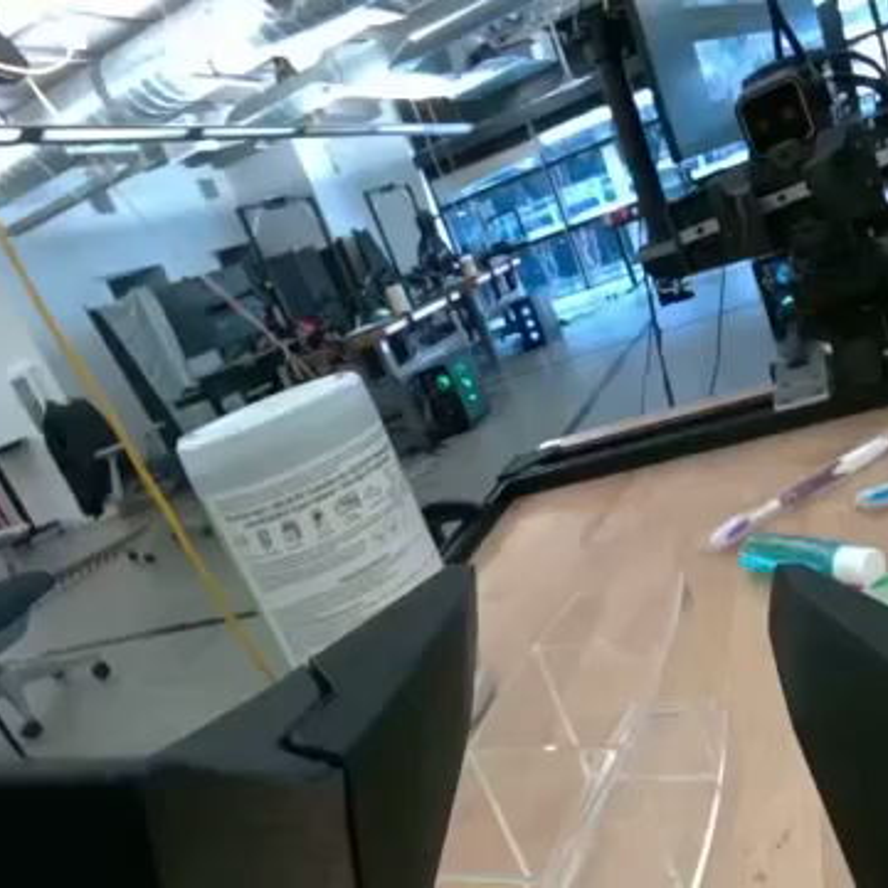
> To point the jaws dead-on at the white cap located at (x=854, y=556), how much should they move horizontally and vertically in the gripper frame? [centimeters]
Right by 16.3 cm, down by 15.3 cm
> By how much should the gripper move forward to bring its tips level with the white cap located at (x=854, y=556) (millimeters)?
307 mm
